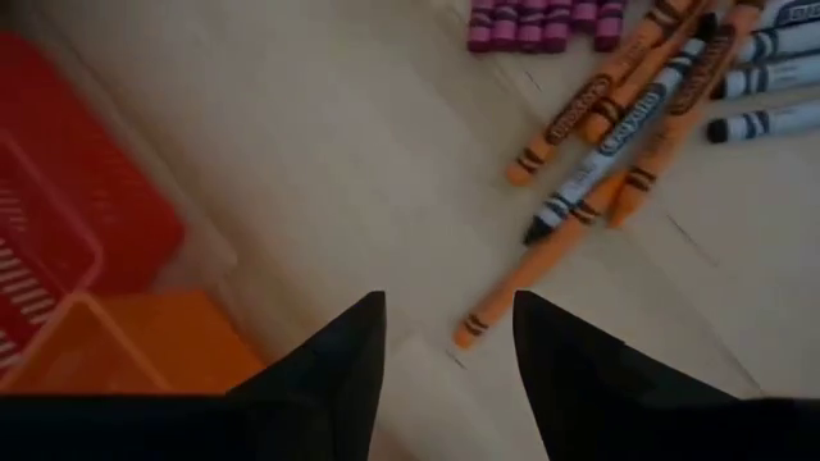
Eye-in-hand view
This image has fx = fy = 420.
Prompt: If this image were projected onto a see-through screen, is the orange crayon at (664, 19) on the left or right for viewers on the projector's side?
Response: right

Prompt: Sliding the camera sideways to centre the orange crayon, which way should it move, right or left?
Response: right

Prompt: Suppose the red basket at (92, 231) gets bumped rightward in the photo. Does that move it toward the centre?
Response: yes

